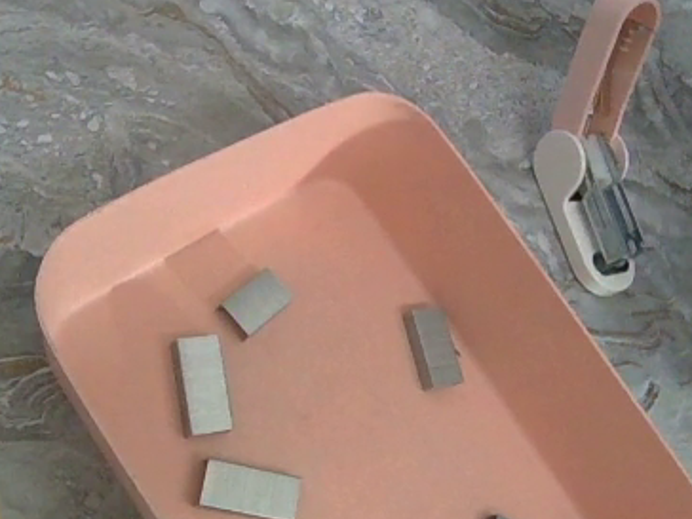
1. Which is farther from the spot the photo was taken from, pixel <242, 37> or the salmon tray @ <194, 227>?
pixel <242, 37>
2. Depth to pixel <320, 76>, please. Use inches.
10.8 in
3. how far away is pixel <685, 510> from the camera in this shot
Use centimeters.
22.2 cm
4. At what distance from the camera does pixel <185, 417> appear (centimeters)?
20.1 cm
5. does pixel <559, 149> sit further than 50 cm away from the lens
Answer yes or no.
no
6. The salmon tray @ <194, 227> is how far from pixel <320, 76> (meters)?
0.084 m
